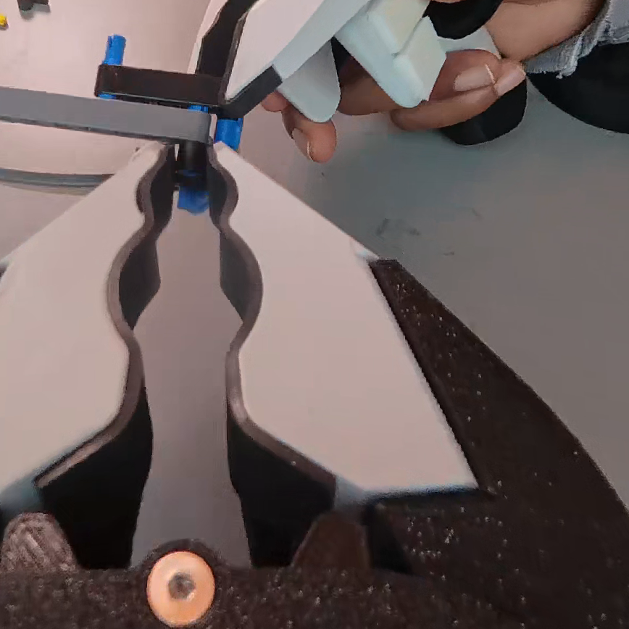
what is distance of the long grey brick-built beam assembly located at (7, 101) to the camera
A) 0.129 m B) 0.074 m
A)
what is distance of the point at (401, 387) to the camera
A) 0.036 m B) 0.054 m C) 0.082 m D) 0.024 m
C)
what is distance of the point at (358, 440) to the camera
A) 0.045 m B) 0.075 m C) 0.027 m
B)
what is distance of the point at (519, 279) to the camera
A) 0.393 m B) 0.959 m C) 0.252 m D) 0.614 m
C)
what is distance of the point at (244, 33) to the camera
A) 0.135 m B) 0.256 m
A)
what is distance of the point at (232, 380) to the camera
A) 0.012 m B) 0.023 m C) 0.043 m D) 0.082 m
D)
